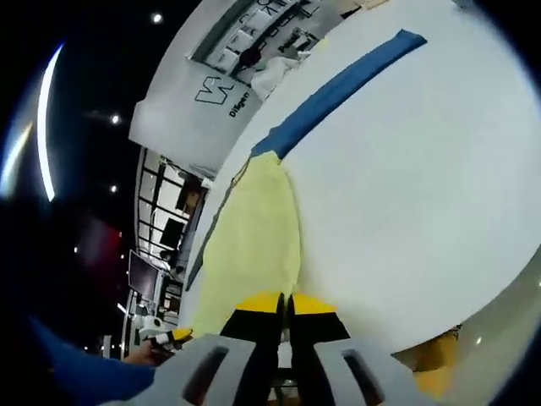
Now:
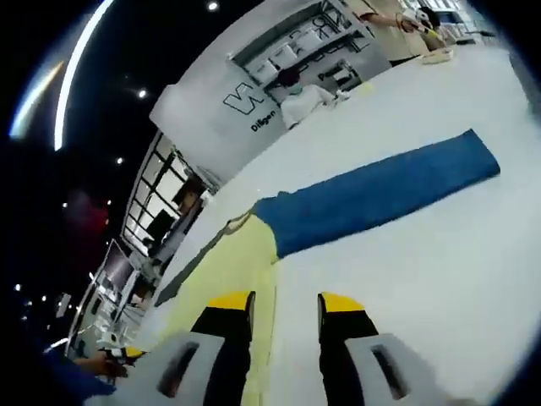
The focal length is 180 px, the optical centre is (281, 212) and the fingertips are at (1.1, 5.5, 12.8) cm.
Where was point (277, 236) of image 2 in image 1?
[276, 149]
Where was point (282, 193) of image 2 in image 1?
[273, 129]
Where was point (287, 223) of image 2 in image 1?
[282, 138]
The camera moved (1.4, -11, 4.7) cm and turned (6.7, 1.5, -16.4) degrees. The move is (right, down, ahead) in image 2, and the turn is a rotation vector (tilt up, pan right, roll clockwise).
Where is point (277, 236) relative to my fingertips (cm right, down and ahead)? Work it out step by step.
Same point in image 1: (276, 149)
Lens distortion: small
Without the rotation = (276, 149) rotated by (-6.7, -1.5, 16.4) degrees = (286, 172)
Parallax in y = 172 - 236 = -64 px
Pixels from centre = 172 - 212 = -40 px
Depth = (focal length * move down - pixels from centre * move ahead) / parallax = (180 * (-11) - (-40) * 4.7) / (-64) = (-1980 - (-188)) / (-64) = -1792 / (-64) = 28.0 cm
Right of the camera = (x - centre x) * depth / focal length = (277 - 281) * 28.0 / 180 = -0.6 cm
Down from the camera = (y - centre y) * depth / focal length = (236 - 212) * 28.0 / 180 = 3.7 cm
Offset = (right, down, depth) - fingertips = (-0.6, 3.7, 28.0) - (1.1, 5.5, 12.8) = (-1.7, -1.8, 15.2) cm
Would closing now pinch that exact spot? no
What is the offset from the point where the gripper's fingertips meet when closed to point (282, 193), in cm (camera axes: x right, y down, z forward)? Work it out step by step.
Same point in image 1: (273, 129)
Lens distortion: too large to triangulate
Depth by eye ≈ 38.0 cm
Right of the camera = (x - centre x) * depth / focal length = (282 - 281) * 38.0 / 180 = 0.2 cm
Down from the camera = (y - centre y) * depth / focal length = (193 - 212) * 38.0 / 180 = -4.0 cm
Offset = (right, down, depth) - fingertips = (0.2, -4.0, 38.0) - (1.1, 5.5, 12.8) = (-0.9, -9.5, 25.2) cm
Would closing now pinch that exact spot? no
